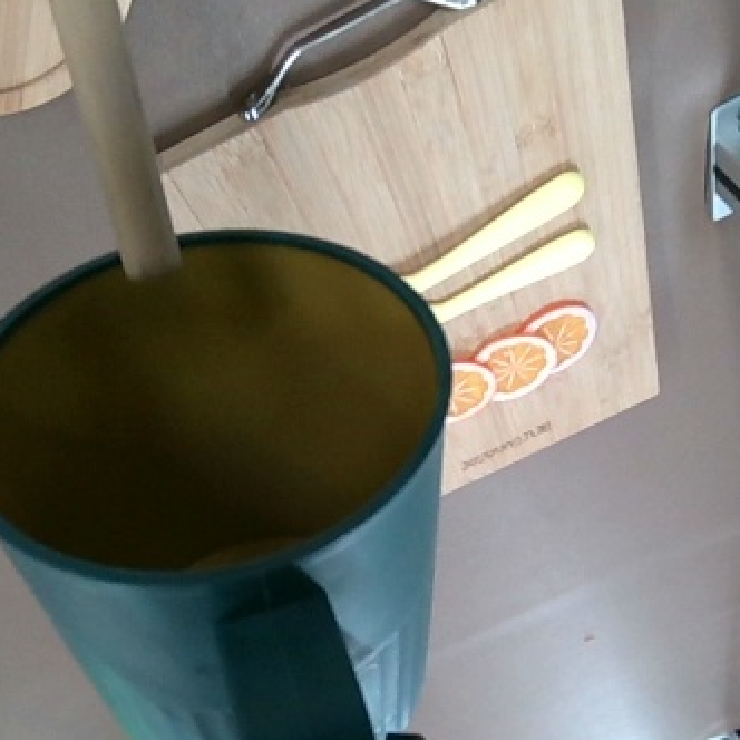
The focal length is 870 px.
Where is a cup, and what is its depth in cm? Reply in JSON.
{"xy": [203, 458], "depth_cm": 19.8}
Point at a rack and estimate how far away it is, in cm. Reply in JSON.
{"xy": [105, 123], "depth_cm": 12.8}
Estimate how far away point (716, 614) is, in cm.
105.0
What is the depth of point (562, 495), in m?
0.727
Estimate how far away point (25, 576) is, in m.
0.131
